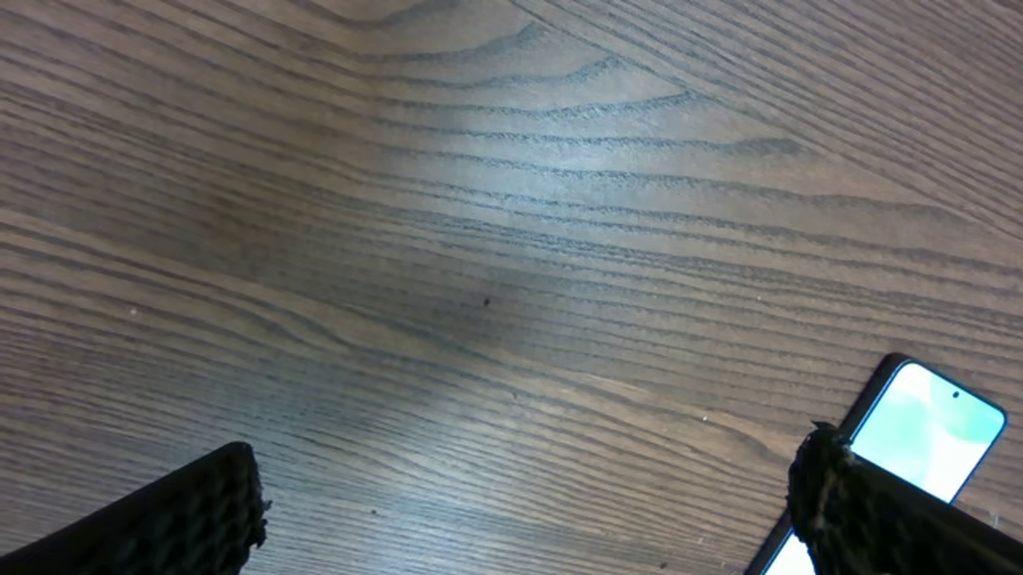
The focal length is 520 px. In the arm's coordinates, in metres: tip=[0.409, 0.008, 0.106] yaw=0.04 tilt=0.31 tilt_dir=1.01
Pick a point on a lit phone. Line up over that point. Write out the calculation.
Lit phone: at (926, 432)
Where the gripper would land: (461, 317)
Error right in the image: about 0.219 m
Error up in the image: about -0.063 m
Image right, in the arm's axes = (cos(yaw), sin(yaw)) = (cos(0.04), sin(0.04)) = (0.999, 0.040)
Image up, in the arm's axes = (-sin(yaw), cos(yaw)) = (-0.040, 0.999)
Move = error right * image right + error up * image up = 0.219 * (0.999, 0.040) + (-0.063) * (-0.040, 0.999) = (0.221, -0.054) m
New position = tip + move = (0.409, 0.008) + (0.221, -0.054) = (0.630, -0.046) m
Length of the move = sqrt(0.221^2 + (-0.054)^2) = 0.228 m
Lined up before the move (within 0.02 m)? 0.228 >= 0.02, so no
